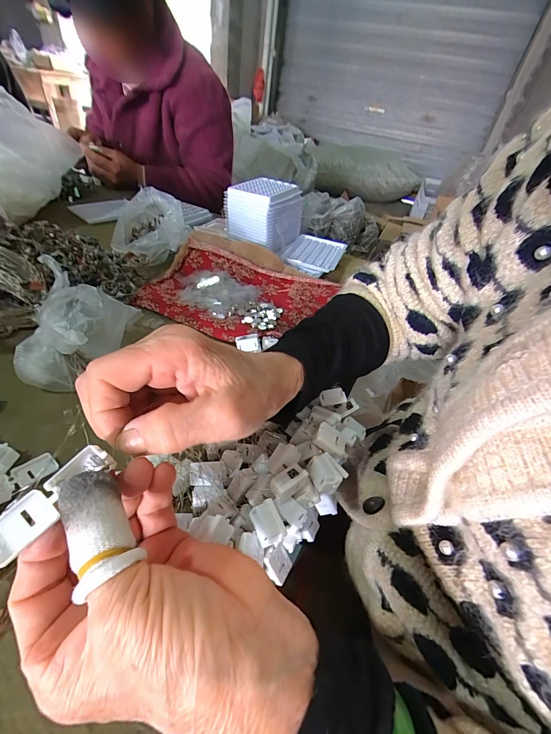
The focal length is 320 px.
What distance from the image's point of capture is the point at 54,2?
2.038 ft

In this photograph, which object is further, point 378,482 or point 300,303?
point 300,303

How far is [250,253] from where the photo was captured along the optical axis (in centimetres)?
53.1

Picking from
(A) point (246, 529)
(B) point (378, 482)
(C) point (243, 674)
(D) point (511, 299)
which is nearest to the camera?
(C) point (243, 674)

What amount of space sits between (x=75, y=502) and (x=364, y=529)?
0.778 feet

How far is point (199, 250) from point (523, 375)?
0.476 metres

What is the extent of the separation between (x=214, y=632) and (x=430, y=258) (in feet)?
0.929

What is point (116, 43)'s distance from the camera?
64.5 cm

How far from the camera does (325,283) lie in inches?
20.67

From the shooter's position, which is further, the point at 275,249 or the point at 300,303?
the point at 275,249

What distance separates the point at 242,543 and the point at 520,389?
18.0 cm

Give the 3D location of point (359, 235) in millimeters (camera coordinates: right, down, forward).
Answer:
(446, -694, 1684)

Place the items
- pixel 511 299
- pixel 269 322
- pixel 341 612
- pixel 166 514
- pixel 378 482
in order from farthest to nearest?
pixel 269 322 → pixel 341 612 → pixel 378 482 → pixel 511 299 → pixel 166 514

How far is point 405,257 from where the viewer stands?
28.6 centimetres

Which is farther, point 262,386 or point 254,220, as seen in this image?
point 254,220

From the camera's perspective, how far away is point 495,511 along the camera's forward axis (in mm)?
149

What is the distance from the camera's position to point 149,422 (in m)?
0.152

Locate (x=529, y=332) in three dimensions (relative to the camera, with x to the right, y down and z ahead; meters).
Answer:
(0.111, -0.015, 0.139)

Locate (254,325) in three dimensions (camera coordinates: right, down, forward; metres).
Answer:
(-0.028, -0.056, 0.429)

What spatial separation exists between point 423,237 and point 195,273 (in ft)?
1.112

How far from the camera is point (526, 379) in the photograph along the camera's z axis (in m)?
0.126

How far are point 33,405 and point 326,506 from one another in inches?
11.17

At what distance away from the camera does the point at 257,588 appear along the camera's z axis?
0.141m
